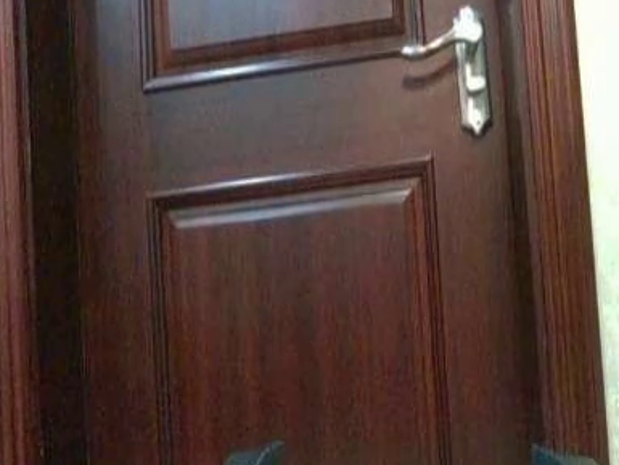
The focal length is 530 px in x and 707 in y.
Give the 3D distance separating the spot at pixel (x=343, y=76) and the spot at pixel (x=513, y=134). [inches] Just the number.
=> 10.5
What's the depth of the spot at pixel (x=433, y=259) in this frame? [inches] Just the number.
=> 30.2
Can you measure the spot at pixel (x=433, y=259) to the spot at pixel (x=110, y=68)? [inches] Just the number.
=> 21.9
What's the distance from my viewpoint to the spot at pixel (x=343, y=76)? [inches] Just the number.
=> 32.4
Is the spot at pixel (x=110, y=68) or the spot at pixel (x=571, y=95) the nearer one?
=> spot at pixel (x=571, y=95)
How far away from the viewer does the spot at pixel (x=360, y=337) sit? [inches] Just the number.
=> 30.7
How far back from the lens is the spot at pixel (x=605, y=446)? [inches] Just the number.
=> 22.9
